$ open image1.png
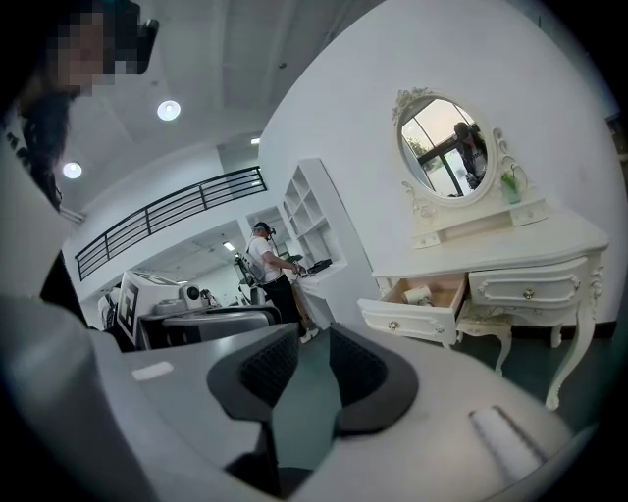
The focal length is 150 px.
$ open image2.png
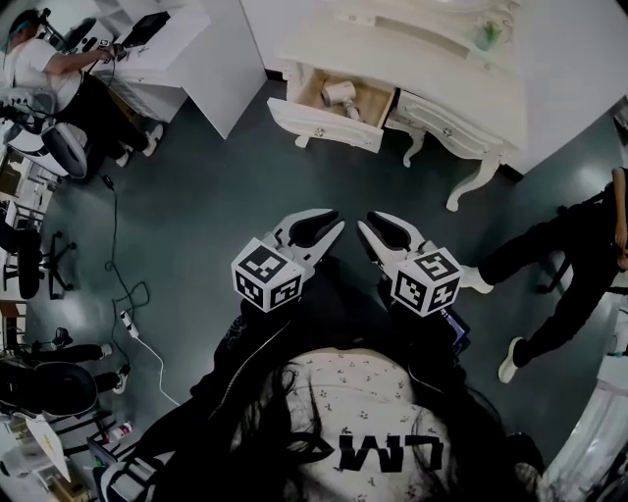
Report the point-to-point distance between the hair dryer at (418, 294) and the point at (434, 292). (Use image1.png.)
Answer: 0.12 m
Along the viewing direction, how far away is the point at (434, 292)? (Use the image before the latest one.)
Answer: 0.54 m
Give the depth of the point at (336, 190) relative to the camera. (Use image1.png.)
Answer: 1.44 m
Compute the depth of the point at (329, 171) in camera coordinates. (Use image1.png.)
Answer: 1.38 m
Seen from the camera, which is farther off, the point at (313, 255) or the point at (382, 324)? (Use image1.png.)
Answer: The point at (313, 255)
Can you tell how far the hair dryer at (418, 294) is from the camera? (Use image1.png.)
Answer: 0.50 m
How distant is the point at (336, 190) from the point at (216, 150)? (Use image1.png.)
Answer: 4.31 m
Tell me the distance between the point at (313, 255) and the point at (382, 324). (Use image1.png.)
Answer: 1.55 m
